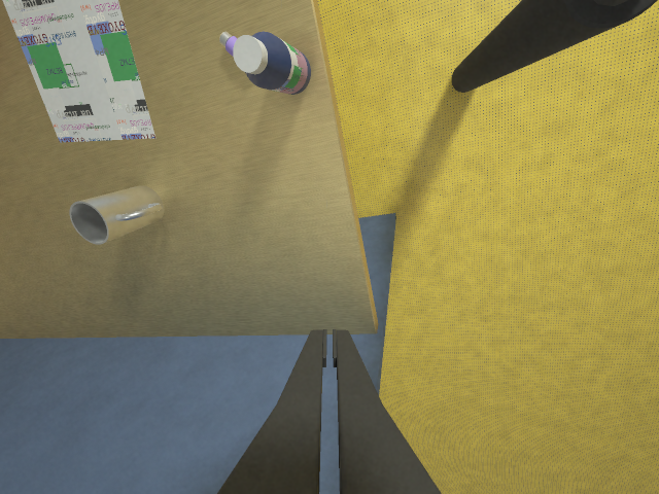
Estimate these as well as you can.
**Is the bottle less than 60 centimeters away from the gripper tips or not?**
Yes.

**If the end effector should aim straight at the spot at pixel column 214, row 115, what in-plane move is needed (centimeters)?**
Left: 17.2 centimeters, up: 8.1 centimeters.

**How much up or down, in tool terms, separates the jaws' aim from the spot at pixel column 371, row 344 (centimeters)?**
Down: 28.0 centimeters.

